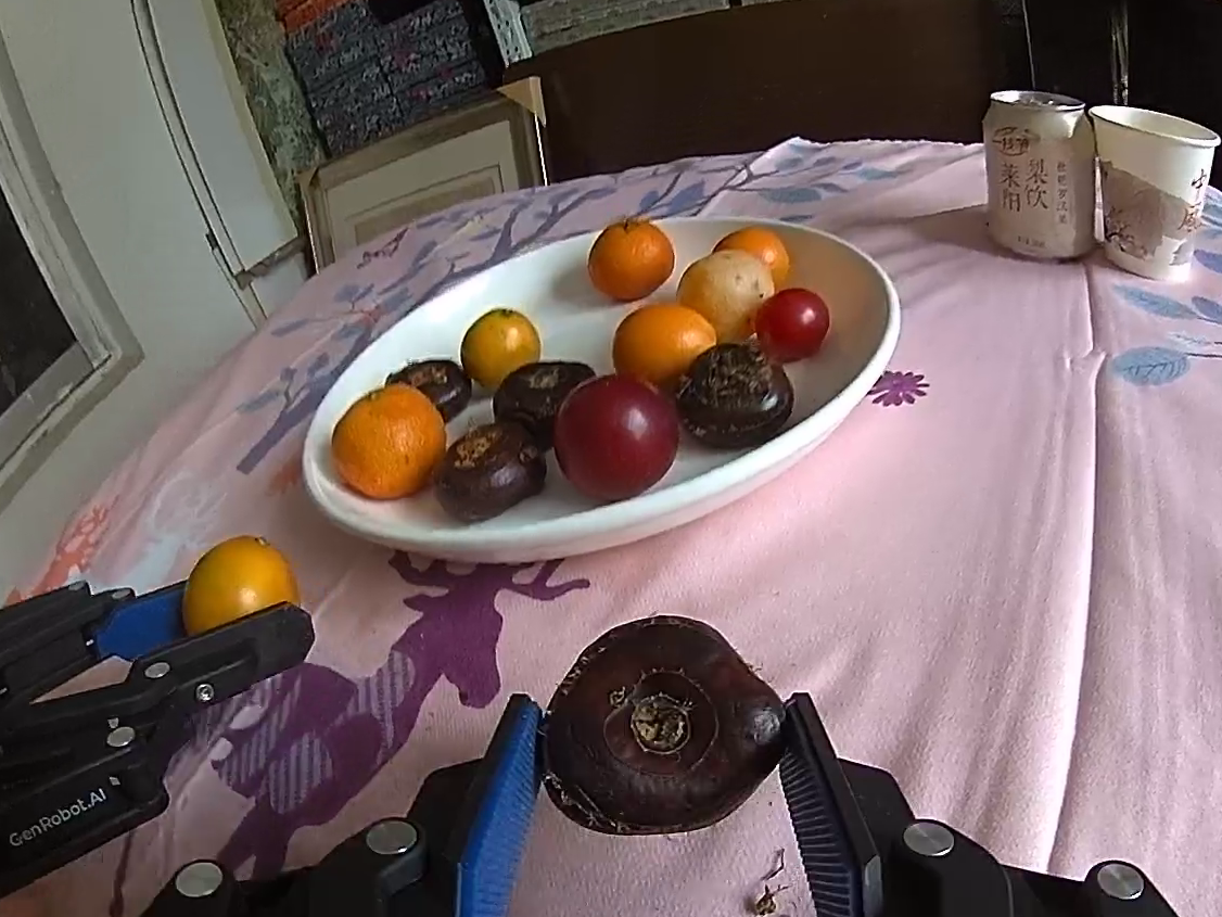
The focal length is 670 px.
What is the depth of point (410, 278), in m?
0.508
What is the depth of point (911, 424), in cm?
23.1
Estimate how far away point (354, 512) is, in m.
0.212
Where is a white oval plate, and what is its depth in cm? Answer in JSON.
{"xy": [541, 281], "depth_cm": 35.8}
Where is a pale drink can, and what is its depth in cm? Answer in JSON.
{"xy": [1035, 134], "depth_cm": 25.4}
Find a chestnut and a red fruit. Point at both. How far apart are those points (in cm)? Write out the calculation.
Chestnut: pixel (661, 731), depth ≈ 11.0 cm
Red fruit: pixel (619, 433), depth ≈ 20.4 cm
Difference in the image plane ≈ 6.7 cm
Depth difference = 20.4 - 11.0 = 9.4 cm
Straight-line distance = √(difference in the image plane² + depth difference²) = √(6.7² + 9.4²) = 11.5 cm
